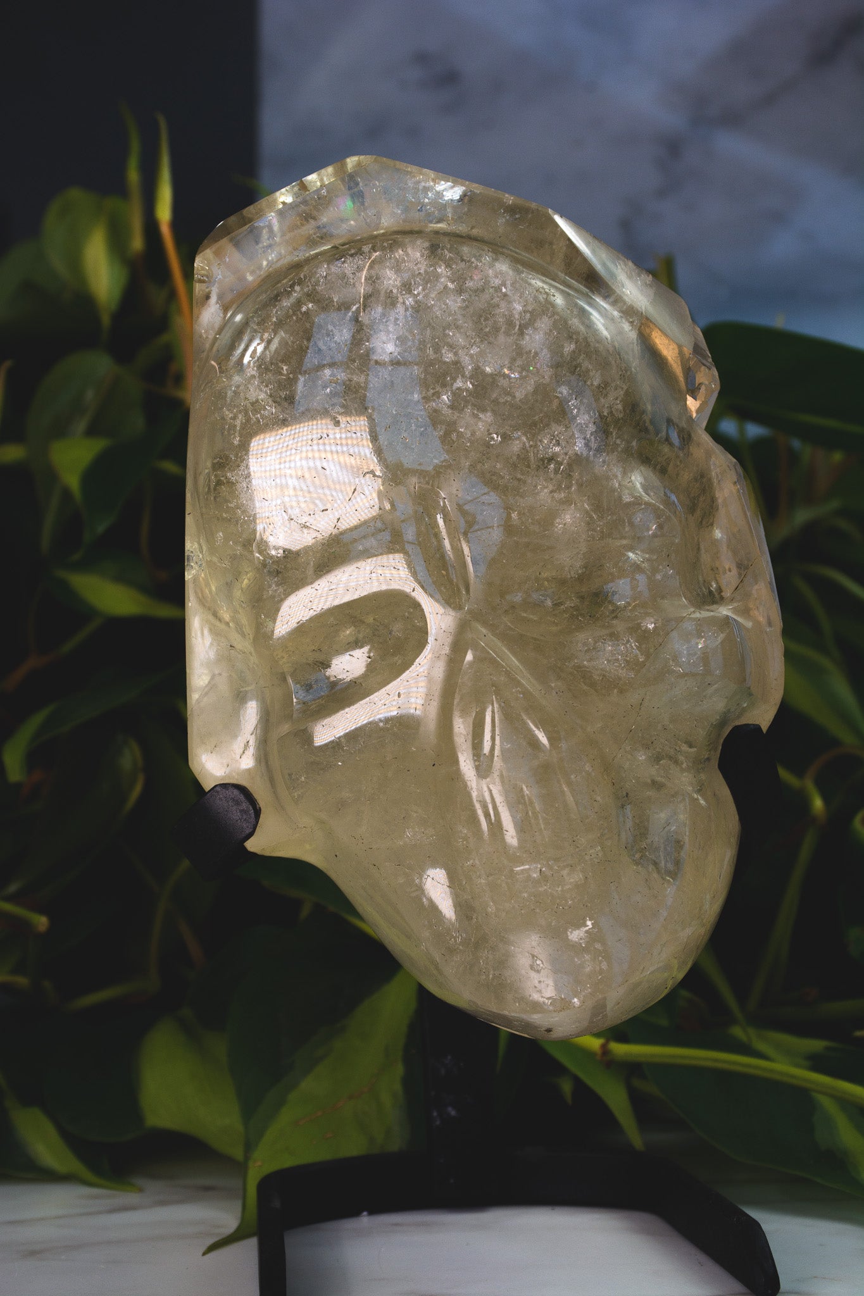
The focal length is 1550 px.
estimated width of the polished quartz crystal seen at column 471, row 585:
11.1 cm
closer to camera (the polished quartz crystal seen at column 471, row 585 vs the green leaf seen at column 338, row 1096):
the polished quartz crystal
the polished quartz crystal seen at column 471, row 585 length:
17.3 cm
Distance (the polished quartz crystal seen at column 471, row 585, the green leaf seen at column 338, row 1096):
13.0 cm
